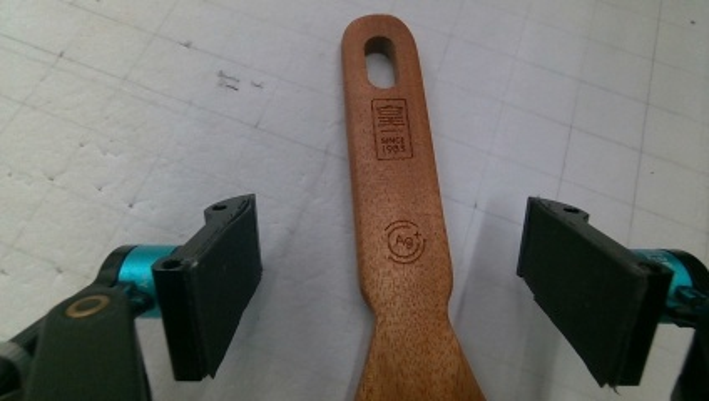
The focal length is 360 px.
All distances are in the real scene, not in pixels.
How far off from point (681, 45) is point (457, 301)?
130 mm

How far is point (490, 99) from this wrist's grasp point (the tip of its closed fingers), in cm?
5.6

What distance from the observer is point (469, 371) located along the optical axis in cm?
9.1

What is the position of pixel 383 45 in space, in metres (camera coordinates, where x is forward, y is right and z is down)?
(0.122, 0.010, -0.052)

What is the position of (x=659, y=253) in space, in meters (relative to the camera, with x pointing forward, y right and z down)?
(0.071, 0.060, 0.010)

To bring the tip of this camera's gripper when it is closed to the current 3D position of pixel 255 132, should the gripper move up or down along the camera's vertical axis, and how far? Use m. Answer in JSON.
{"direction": "up", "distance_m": 0.029}

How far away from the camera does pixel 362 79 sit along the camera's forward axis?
0.369 feet

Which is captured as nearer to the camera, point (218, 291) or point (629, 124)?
point (218, 291)

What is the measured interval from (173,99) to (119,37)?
0.032m

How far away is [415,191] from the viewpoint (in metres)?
0.101

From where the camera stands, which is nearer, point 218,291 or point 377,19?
point 218,291

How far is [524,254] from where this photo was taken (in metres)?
0.093

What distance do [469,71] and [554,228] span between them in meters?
0.069

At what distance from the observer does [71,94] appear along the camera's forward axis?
0.378 feet

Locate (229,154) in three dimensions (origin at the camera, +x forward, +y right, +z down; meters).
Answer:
(0.112, -0.039, -0.014)

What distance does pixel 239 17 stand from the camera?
0.127 metres

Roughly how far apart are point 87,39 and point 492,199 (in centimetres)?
14.4

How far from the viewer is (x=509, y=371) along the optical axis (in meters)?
0.098

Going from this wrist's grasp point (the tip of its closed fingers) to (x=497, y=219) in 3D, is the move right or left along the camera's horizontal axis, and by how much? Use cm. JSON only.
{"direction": "right", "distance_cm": 3.4}

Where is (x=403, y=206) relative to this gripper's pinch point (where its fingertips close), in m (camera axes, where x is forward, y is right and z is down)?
(-0.013, 0.004, -0.006)

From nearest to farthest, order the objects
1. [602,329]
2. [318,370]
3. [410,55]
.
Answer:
[602,329] → [318,370] → [410,55]

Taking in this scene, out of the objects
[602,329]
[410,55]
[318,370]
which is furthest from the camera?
[410,55]

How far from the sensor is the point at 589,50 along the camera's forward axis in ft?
0.429

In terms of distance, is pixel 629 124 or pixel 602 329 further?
pixel 629 124

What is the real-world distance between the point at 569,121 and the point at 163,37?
0.141 metres

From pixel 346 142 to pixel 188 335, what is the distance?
7.2cm

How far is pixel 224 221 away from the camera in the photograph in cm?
7.5
